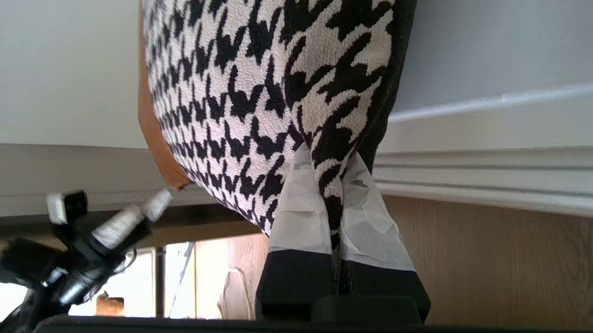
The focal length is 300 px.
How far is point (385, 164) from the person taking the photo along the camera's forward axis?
741mm

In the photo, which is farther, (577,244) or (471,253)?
(471,253)

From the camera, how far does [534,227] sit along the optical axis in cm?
55.0

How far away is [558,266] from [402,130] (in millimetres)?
386

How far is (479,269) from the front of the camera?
2.061 feet

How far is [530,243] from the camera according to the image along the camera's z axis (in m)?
0.555

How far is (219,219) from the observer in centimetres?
84.2

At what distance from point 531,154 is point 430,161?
18.3 cm

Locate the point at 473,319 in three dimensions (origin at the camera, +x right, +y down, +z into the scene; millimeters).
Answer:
(375, 326, 634)

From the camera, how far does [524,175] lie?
50.4 cm

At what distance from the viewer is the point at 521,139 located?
0.504m

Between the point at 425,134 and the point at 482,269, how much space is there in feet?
1.022

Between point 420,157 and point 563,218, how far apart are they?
0.875 feet

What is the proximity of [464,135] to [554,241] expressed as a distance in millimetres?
243

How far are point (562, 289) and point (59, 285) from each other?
828mm

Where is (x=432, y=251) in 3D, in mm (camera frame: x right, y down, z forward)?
(322, 202, 715)

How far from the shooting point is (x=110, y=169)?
1.859 feet

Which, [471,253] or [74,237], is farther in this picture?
[471,253]

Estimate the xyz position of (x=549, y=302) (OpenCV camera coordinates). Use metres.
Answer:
(0.453, 0.244, 0.533)

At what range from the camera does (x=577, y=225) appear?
501 millimetres

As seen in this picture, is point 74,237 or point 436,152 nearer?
point 74,237
